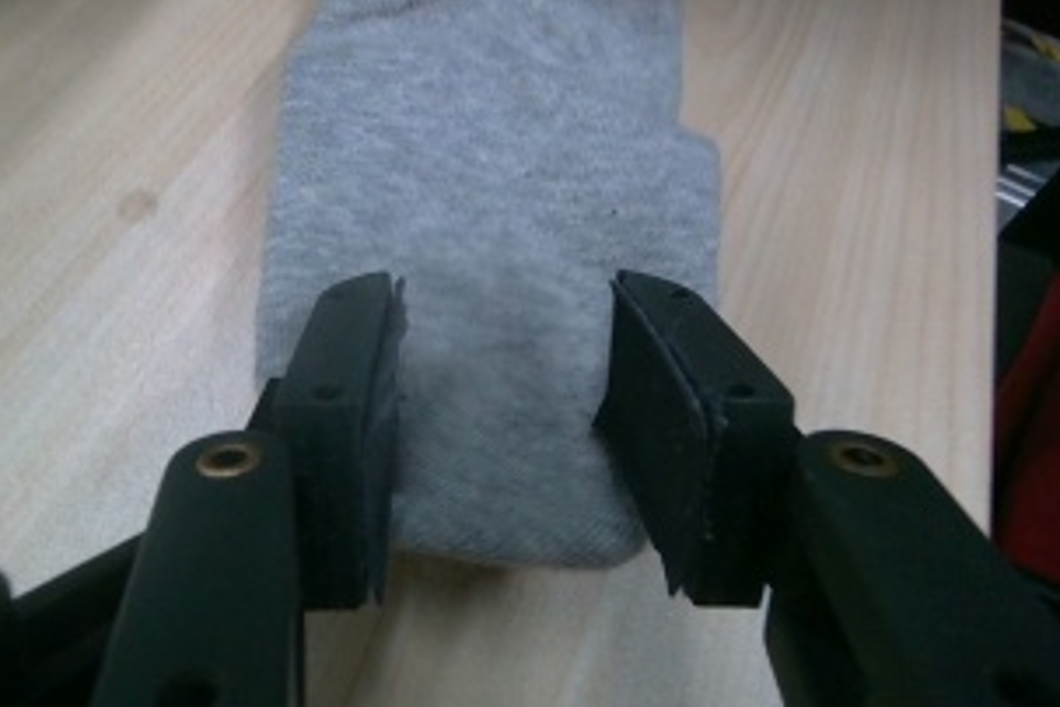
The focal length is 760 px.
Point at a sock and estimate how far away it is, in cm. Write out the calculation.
Pixel: (495, 197)
Edge pixels: (269, 201), (717, 254)
Apparent size = sqrt((717 - 269)**2 + (254 - 201)**2) = 451 px
Real size ~ 6.7 cm
Depth = focal length * real size / apparent size = 760 * 6.7 / 451 = 11.3 cm
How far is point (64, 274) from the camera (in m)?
0.115
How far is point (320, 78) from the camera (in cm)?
12.1
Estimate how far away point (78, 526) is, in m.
0.099
